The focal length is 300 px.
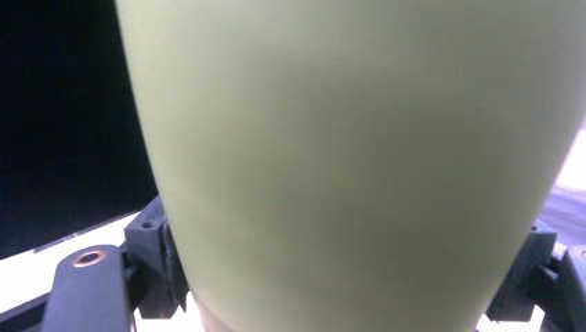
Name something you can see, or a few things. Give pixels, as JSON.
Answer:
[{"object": "green bottle", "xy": [358, 139]}]

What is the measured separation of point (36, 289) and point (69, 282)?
37.0 cm

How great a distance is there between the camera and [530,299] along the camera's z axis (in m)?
0.070

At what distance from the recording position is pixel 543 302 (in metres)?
0.067

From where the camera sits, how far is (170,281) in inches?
2.86

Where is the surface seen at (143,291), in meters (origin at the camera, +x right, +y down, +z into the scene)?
(-0.035, 0.029, 0.069)

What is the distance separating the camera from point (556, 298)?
2.53 inches

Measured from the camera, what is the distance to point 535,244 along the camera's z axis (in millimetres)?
65

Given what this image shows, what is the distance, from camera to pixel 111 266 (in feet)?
0.203

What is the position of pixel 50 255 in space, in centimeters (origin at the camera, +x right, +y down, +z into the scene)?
(-29.8, 11.0, 36.7)

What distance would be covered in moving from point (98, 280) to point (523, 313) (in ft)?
0.311

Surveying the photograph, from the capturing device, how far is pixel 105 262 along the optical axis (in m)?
0.063

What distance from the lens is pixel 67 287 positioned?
55 millimetres
